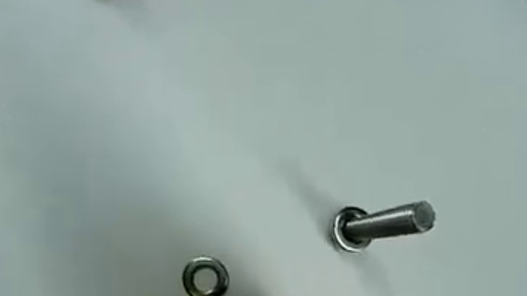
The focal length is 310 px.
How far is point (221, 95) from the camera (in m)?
0.148
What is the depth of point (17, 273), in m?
0.126
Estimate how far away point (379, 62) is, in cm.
15.6
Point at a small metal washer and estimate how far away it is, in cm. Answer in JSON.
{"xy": [212, 265], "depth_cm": 13.0}
